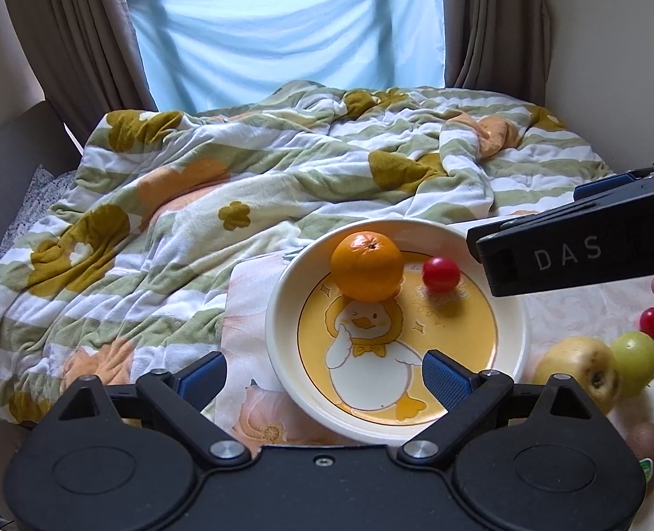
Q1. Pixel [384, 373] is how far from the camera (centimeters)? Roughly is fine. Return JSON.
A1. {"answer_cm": 22}

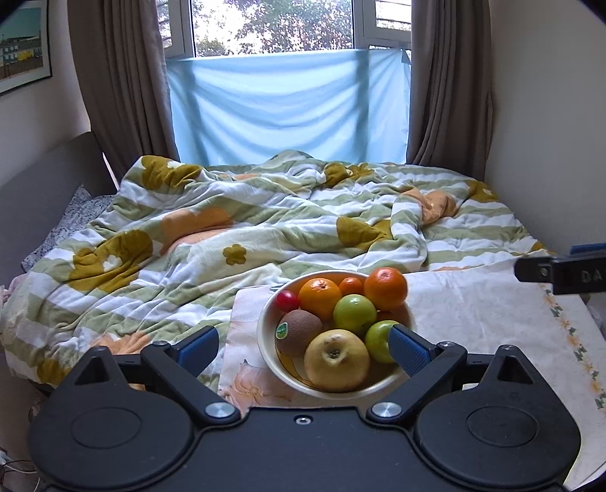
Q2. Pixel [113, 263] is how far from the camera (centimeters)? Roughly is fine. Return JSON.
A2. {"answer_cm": 74}

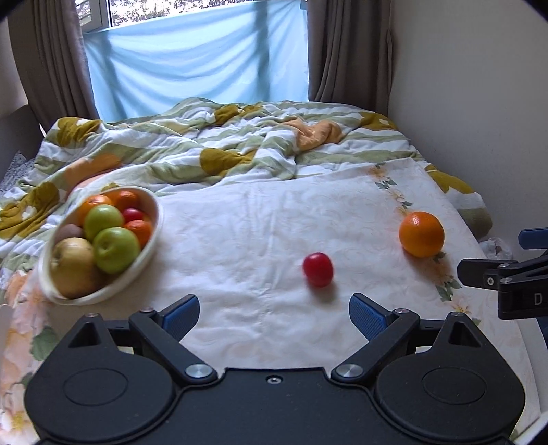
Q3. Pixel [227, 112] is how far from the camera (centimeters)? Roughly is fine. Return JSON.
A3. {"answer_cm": 101}

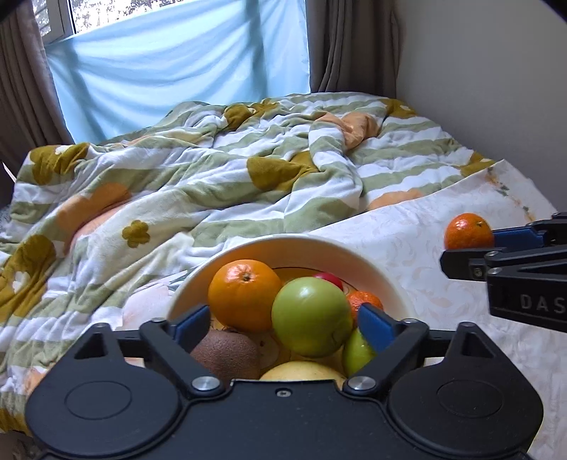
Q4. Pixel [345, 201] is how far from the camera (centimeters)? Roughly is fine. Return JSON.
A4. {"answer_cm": 49}

